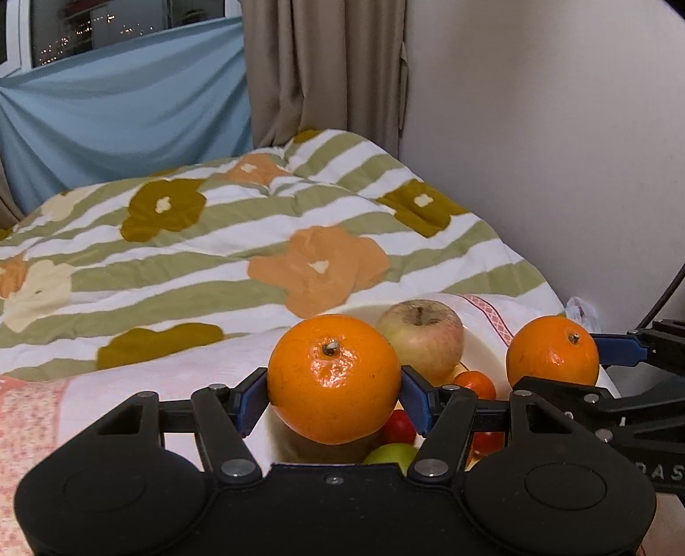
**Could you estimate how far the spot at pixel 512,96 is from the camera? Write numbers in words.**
thirty inches

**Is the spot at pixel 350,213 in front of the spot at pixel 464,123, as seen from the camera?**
yep

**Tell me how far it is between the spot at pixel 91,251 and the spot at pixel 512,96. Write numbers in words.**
forty-nine inches

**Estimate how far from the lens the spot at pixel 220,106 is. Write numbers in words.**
forty-five inches

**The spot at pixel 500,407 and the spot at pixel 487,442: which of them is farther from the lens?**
the spot at pixel 487,442

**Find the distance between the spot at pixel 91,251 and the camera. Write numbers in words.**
twenty-six inches

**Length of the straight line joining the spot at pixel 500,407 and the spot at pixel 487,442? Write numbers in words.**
five inches

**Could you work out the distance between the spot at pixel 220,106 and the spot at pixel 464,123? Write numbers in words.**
thirty-seven inches

